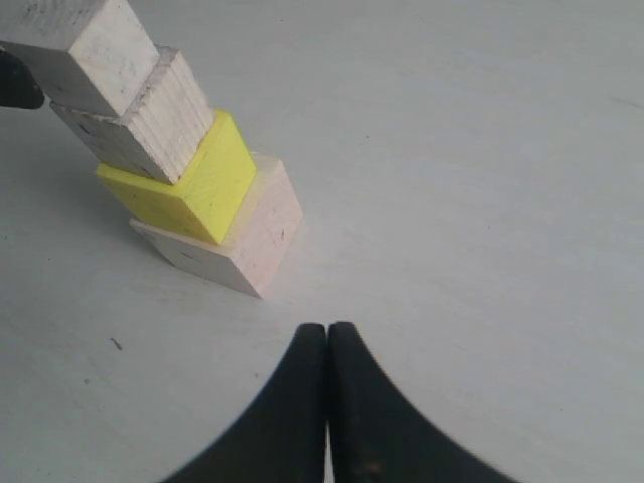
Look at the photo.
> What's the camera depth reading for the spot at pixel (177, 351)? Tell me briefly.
The distance from the camera to the spot at pixel (177, 351) is 37.6cm.
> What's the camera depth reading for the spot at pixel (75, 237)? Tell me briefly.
The distance from the camera to the spot at pixel (75, 237) is 44.4cm.
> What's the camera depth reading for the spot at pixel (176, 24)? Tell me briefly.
The distance from the camera to the spot at pixel (176, 24) is 56.3cm.
